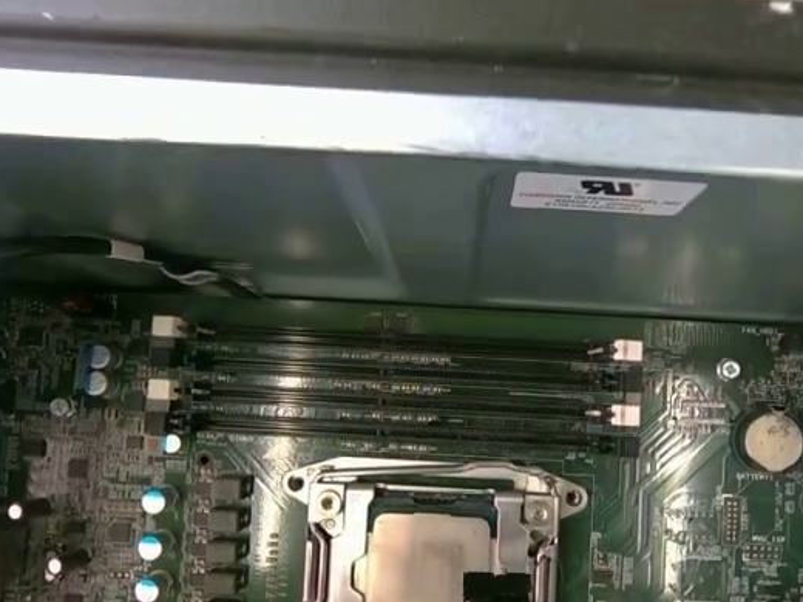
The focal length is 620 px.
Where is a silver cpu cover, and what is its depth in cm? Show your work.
Pixel: (396, 534)
Opposite edges: (306, 562), (554, 570)
Apparent size = √((554 − 306)² + (570 − 562)²) = 248 px
True size ≈ 8.2 cm
Depth = focal length × true size ÷ apparent size = 620 × 8.2 ÷ 248 = 20.5 cm
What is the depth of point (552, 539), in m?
0.202
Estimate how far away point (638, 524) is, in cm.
20.8
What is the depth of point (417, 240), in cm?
13.7
